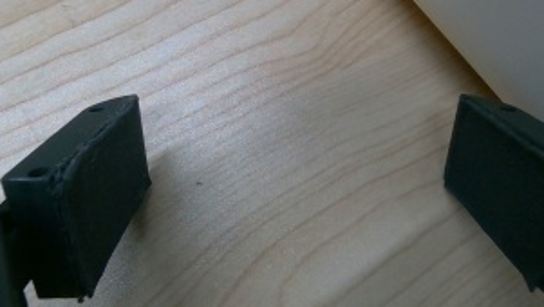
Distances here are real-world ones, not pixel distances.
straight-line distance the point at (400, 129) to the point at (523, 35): 3.7 cm
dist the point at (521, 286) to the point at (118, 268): 9.6 cm
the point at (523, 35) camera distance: 8.2 cm
